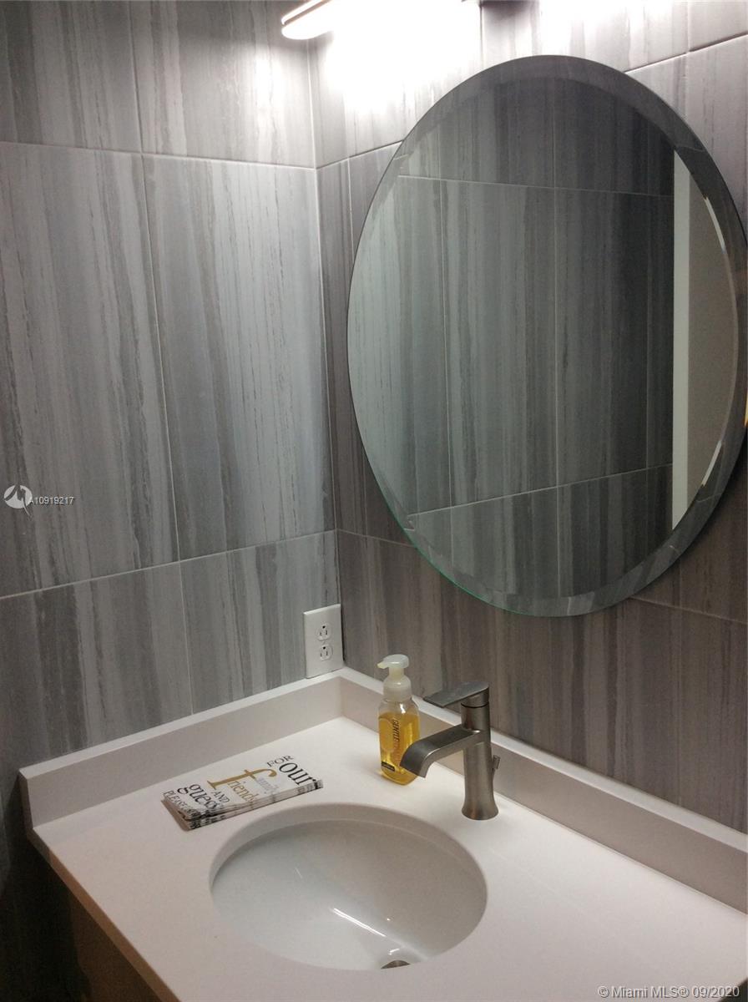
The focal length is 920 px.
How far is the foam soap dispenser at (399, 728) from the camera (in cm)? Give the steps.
Edge pixels: (399, 654), (399, 785)
Physical size ≈ 19.6 cm
Size in the image = 785 - 654 = 131 px
Distance from the camera = focal length × physical size / size in the image = 920 × 19.6 / 131 = 137.6 cm
